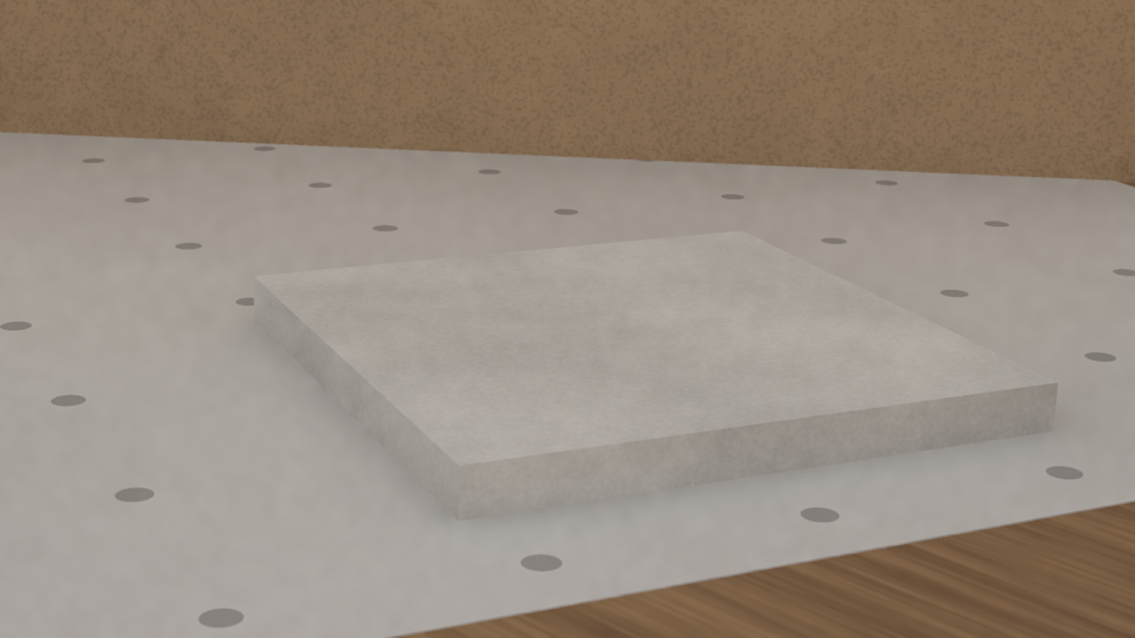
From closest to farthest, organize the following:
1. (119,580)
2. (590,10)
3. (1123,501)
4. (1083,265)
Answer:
(119,580) → (1123,501) → (1083,265) → (590,10)

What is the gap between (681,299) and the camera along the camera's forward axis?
0.334m

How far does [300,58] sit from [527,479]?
0.236 m

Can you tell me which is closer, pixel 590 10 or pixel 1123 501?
pixel 1123 501

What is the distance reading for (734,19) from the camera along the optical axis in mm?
464

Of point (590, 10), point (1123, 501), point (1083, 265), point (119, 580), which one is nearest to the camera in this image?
point (119, 580)

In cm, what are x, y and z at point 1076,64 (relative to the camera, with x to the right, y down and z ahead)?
(11.8, -5.9, 46.0)

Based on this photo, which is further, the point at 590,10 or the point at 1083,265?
the point at 590,10

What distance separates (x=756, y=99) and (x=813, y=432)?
7.90 inches

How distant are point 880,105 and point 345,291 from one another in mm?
179

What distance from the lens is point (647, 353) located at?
0.306 m

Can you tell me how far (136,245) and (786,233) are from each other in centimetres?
13.2

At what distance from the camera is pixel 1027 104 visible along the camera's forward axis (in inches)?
18.25

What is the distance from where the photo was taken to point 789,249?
39.9 centimetres

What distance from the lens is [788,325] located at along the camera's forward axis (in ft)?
1.055

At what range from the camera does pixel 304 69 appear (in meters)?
0.477

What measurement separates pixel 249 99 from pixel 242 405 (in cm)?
19.3

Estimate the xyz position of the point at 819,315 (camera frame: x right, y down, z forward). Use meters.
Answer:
(0.042, -0.001, 0.327)

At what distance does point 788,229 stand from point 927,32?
0.076 metres

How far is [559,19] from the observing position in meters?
0.468

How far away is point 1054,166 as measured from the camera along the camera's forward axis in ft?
1.533

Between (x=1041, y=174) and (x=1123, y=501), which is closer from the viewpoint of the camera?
(x=1123, y=501)

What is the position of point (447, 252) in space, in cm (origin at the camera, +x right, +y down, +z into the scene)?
(-2.4, -1.3, 38.9)
